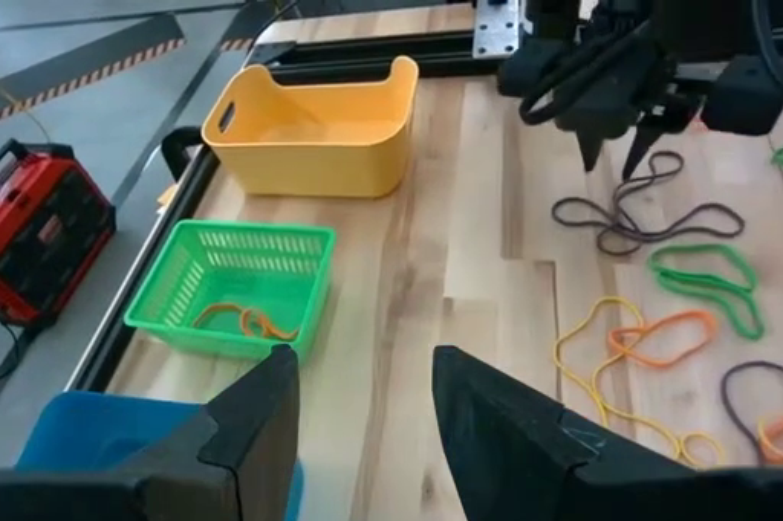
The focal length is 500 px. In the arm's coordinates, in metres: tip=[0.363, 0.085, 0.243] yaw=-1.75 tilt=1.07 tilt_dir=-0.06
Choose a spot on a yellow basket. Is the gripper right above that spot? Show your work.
Yellow basket: pixel (329, 159)
Spot straight below the gripper: below the picture
Error right in the picture ~ -0.043 m
Error up in the picture ~ 0.321 m
Picture right, in the arm's axes = (cos(yaw), sin(yaw)) = (cos(-1.75), sin(-1.75)) = (-0.178, -0.984)
Picture up, in the arm's axes = (-sin(yaw), cos(yaw)) = (0.984, -0.178)
Move = error right * picture right + error up * picture up = -0.043 * (-0.178, -0.984) + 0.321 * (0.984, -0.178) = (0.324, -0.015) m
New position = tip + move = (0.363, 0.085) + (0.324, -0.015) = (0.687, 0.070) m
Distance to move = sqrt(0.324**2 + (-0.015)**2) = 0.324 m
Lined up (within 0.02 m)? 0.324 >= 0.02, so no
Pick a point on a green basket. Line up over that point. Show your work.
Green basket: pixel (248, 265)
Spot straight below the gripper: below the picture
Error right in the picture ~ -0.130 m
Error up in the picture ~ 0.253 m
Picture right, in the arm's axes = (cos(yaw), sin(yaw)) = (cos(-1.75), sin(-1.75)) = (-0.178, -0.984)
Picture up, in the arm's axes = (-sin(yaw), cos(yaw)) = (0.984, -0.178)
Move = error right * picture right + error up * picture up = -0.130 * (-0.178, -0.984) + 0.253 * (0.984, -0.178) = (0.272, 0.083) m
New position = tip + move = (0.363, 0.085) + (0.272, 0.083) = (0.635, 0.168) m
Distance to move = sqrt(0.272**2 + 0.083**2) = 0.284 m
Lined up already (within 0.02 m)? 0.284 >= 0.02, so no
